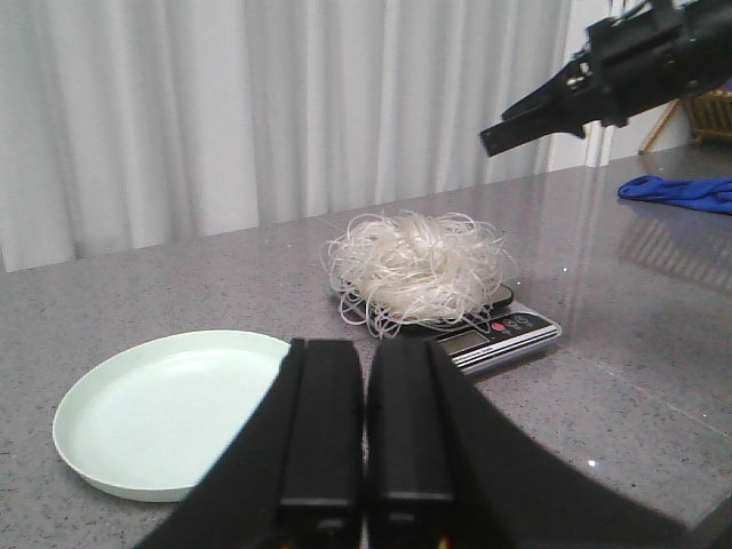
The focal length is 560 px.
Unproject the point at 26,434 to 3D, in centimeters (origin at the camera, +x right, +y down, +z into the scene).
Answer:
(-24.1, 13.1, 40.0)

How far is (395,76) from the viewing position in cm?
88.3

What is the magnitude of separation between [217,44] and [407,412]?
0.722m

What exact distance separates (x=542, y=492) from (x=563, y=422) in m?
0.390

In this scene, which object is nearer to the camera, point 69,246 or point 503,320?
point 503,320

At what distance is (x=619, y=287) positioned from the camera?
0.646 metres

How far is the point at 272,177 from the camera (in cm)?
85.3

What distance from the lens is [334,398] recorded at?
0.093 meters

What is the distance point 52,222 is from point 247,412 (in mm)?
421

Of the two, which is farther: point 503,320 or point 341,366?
point 503,320

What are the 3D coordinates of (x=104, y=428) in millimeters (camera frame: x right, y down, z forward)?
(-186, 127, 401)

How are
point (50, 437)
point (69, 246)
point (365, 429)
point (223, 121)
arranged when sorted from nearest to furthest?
point (365, 429) < point (50, 437) < point (69, 246) < point (223, 121)

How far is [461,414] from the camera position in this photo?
8.4 centimetres

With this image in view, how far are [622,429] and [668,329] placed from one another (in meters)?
0.186

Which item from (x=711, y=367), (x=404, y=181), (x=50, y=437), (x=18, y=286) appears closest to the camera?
(x=50, y=437)

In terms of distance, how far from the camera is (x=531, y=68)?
3.529 feet

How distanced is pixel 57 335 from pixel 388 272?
0.314 m

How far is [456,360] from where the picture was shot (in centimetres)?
45.8

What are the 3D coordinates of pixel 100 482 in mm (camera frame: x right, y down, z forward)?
(-157, 137, 333)

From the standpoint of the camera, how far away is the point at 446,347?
1.565 ft

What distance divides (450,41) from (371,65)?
0.156 m

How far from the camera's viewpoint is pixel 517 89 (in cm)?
107.1

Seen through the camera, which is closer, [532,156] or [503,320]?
[503,320]
